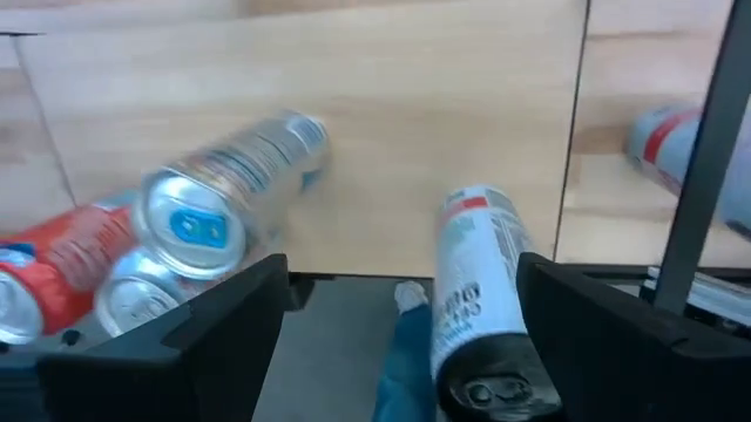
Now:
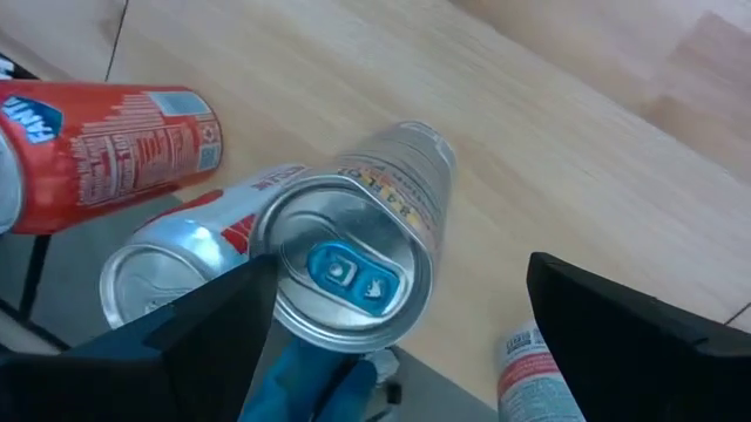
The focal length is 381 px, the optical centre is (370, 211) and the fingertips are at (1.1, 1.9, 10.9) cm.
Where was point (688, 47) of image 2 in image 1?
out of view
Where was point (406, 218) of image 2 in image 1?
[211, 181]
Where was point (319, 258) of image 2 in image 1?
[177, 224]
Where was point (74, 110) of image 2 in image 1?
[40, 238]
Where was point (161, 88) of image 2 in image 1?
[101, 197]
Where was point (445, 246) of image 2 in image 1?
[338, 177]
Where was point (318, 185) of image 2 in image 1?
[154, 178]
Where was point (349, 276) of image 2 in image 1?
[197, 228]
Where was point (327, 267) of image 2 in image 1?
[184, 228]
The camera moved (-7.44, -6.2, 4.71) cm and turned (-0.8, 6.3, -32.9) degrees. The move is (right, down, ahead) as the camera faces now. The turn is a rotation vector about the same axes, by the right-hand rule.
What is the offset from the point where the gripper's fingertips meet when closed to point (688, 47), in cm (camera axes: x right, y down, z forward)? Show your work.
In image 1: out of view, so can't triangulate
Depth by eye ≈ 21.6 cm
Right of the camera ≈ 18.3 cm
Down from the camera ≈ -9.4 cm
From the fingertips = (right, down, depth) − fingertips = (18.3, -9.4, 21.6) − (1.1, 1.9, 10.9) = (17.2, -11.3, 10.7) cm
Would closing now pinch that exact spot? no
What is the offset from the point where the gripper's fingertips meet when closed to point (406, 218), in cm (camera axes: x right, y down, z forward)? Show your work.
In image 1: (211, 181)
Lens distortion: small
Corrected for the turn = (211, 181) rotated by (0.8, -6.3, 32.9) degrees = (208, 76)
Parallax in x = 208 − 406 = -198 px
Pixels from centre = 208 − 370 = -162 px
Depth = (focal length × move right − pixels from centre × move ahead) ÷ parallax = (381 × (-7.44) − (-162) × 4.71) ÷ (-198) = (-2834.64 − (-763.02)) ÷ (-198) = -2071.62 ÷ (-198) = 10.5 cm
Right of the camera = (x − centre x) × depth ÷ focal length = (406 − 370) × 10.5 ÷ 381 = 1.0 cm
Down from the camera = (y − centre y) × depth ÷ focal length = (218 − 211) × 10.5 ÷ 381 = 0.2 cm
From the fingertips = (right, down, depth) − fingertips = (1.0, 0.2, 10.5) − (1.1, 1.9, 10.9) = (-0.1, -1.7, -0.4) cm
Would closing now pinch that exact spot? maybe
